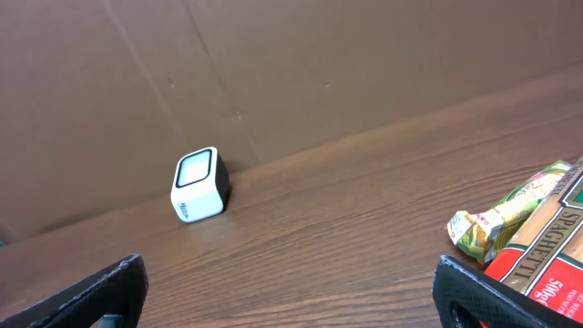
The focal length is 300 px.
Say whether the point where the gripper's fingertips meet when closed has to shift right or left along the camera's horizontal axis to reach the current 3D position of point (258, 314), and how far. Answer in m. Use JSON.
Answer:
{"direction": "left", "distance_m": 0.032}

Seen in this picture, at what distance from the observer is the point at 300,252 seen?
37.2 cm

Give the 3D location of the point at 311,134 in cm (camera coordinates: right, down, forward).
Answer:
(5.0, -6.1, 63.9)

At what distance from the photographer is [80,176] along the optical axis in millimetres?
730

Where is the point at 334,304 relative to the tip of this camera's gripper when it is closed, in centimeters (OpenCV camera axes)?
(4.5, 10.5, 19.6)

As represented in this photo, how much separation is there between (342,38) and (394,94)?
0.152m

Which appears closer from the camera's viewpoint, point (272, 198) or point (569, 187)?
point (569, 187)

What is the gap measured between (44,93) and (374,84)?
27.72 inches

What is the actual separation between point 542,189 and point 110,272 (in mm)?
319

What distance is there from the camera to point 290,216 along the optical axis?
0.451 m

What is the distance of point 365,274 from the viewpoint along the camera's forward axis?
30.8cm

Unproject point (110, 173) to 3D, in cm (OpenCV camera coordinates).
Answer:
(-43.8, 2.7, 72.1)

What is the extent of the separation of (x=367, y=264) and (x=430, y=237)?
0.245 ft

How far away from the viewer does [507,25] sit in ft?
1.706

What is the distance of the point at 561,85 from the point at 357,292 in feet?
1.677

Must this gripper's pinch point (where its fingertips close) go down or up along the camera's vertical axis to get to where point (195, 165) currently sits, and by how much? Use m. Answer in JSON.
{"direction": "up", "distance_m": 0.030}

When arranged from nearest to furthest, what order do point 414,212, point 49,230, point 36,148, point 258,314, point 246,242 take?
point 258,314 → point 414,212 → point 246,242 → point 36,148 → point 49,230

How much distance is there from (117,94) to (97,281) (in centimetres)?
66.1

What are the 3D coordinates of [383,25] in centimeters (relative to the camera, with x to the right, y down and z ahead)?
(17.3, -25.0, 53.4)

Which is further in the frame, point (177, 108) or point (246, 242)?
point (177, 108)

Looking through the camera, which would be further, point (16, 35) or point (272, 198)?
point (16, 35)

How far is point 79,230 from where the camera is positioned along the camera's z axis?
71.4 cm

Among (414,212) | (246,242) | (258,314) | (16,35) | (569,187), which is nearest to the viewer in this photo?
(569,187)

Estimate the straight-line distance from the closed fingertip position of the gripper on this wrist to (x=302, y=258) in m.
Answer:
0.280

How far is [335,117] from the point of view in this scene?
61.9 cm

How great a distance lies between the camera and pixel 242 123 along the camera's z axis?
0.638m

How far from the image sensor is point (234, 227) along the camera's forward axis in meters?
0.479
